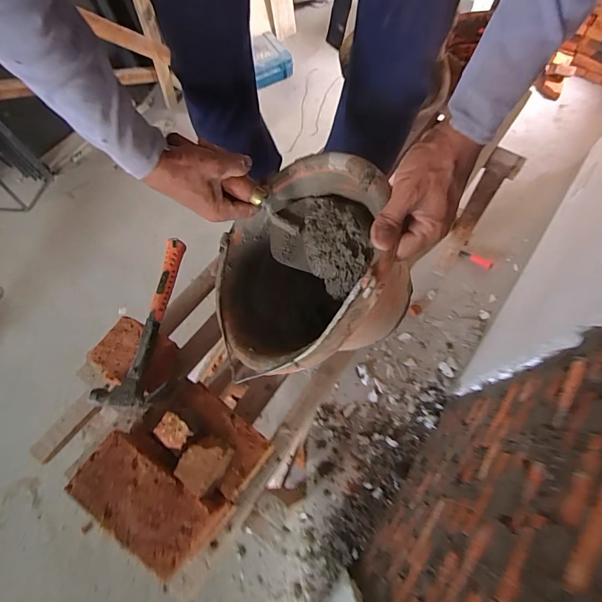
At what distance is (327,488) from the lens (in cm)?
135.6

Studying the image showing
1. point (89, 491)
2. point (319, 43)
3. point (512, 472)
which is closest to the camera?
point (89, 491)

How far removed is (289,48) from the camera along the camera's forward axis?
7.216 ft

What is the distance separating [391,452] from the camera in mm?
1402

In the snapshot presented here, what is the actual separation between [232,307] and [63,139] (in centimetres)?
198.0

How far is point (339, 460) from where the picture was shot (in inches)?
55.00

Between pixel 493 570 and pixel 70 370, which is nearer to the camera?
pixel 493 570

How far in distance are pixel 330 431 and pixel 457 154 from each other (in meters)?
1.29

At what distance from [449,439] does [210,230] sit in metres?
1.07

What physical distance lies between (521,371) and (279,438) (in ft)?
2.29

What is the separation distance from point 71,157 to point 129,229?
54.0cm

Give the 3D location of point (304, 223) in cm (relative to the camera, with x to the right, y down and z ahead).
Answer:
(0.5, -9.7, 47.5)

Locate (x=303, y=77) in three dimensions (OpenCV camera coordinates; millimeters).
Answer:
(16, -1280, 2181)

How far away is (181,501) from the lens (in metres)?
0.50

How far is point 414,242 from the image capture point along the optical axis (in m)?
0.34

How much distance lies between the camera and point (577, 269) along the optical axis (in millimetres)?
1106

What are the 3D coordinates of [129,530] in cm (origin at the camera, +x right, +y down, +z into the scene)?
(-21.8, 29.1, 48.3)

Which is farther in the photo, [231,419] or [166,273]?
[166,273]

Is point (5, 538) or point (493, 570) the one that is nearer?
point (493, 570)

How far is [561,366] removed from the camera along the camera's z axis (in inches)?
31.64

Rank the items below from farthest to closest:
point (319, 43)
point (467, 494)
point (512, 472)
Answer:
point (319, 43) → point (467, 494) → point (512, 472)

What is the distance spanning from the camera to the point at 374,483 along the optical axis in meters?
1.36

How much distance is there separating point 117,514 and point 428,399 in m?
1.25
